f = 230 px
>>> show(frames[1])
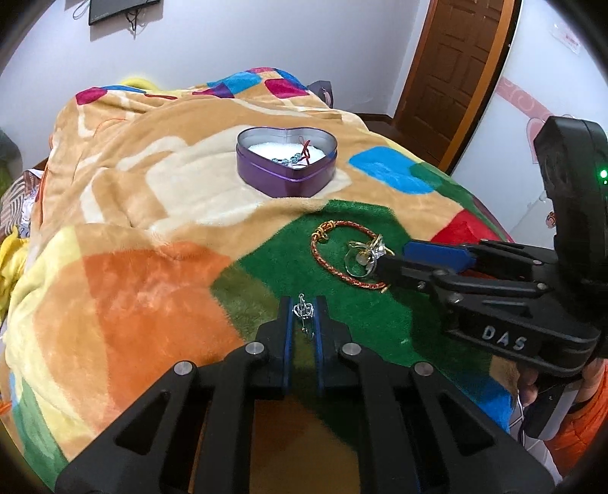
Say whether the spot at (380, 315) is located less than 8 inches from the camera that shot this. Yep.
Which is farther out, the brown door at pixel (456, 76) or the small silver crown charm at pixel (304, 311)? The brown door.
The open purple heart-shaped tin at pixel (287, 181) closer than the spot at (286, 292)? Nope.
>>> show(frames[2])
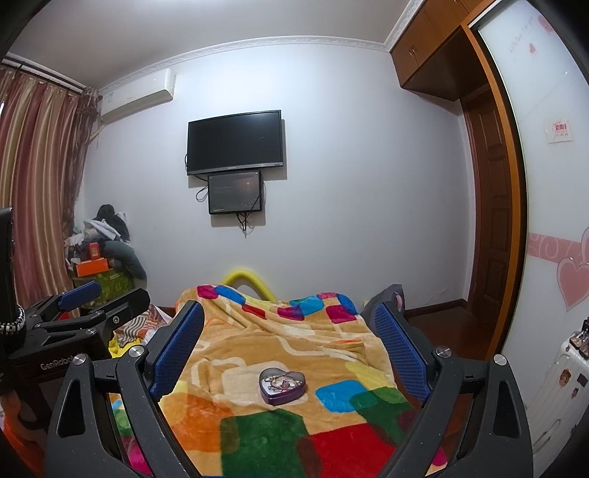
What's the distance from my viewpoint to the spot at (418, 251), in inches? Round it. 65 inches.
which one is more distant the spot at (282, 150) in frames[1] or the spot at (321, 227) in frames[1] The spot at (282, 150) in frames[1].
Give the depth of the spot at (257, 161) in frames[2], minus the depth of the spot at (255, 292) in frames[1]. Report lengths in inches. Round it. 54 inches.
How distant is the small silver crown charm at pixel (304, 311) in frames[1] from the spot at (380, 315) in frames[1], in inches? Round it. 2 inches.
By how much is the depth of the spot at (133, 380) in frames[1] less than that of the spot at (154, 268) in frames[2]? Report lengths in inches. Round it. 64 inches.
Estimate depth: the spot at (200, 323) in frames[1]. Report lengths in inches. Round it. 4 inches.
